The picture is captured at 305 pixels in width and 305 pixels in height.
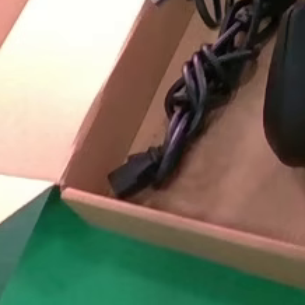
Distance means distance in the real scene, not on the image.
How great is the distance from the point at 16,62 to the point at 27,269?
176mm

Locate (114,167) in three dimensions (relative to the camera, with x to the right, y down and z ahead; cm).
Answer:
(-2.8, 1.1, 43.2)

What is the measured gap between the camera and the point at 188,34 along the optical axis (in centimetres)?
48.0

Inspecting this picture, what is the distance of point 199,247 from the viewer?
36.8cm

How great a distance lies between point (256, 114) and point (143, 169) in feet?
0.283

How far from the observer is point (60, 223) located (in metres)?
0.436

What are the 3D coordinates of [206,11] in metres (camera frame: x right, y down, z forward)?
(0.035, -0.095, 0.432)

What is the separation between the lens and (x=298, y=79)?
0.333 meters

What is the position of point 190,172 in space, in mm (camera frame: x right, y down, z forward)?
(25, 15, 420)

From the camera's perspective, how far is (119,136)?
43.4 cm

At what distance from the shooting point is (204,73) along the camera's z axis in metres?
0.422

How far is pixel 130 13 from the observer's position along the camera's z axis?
0.477 metres

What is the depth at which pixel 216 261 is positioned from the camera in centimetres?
38.4

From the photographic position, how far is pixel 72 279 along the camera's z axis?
0.412 meters
